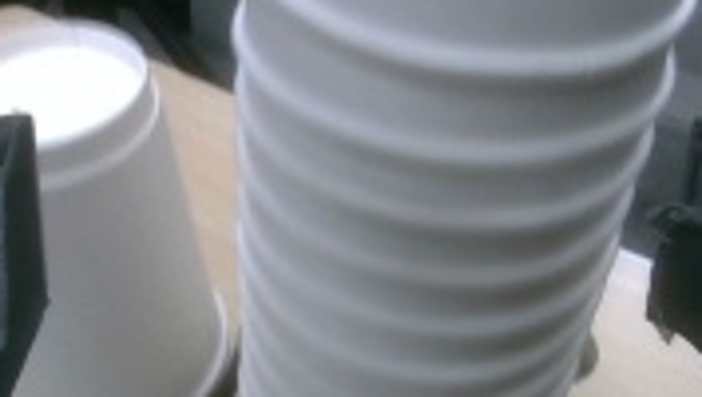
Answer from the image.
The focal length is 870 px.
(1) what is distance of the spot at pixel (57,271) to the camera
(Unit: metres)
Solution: About 0.226 metres from the camera.
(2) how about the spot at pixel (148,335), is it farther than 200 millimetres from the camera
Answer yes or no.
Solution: Yes
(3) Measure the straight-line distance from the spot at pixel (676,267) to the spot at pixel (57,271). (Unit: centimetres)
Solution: roughly 17.0 centimetres
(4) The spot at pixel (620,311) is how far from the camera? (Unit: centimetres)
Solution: That's 48.6 centimetres.
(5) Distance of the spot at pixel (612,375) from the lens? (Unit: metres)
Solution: It's about 0.454 metres away.
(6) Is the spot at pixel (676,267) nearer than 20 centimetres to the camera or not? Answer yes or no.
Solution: Yes
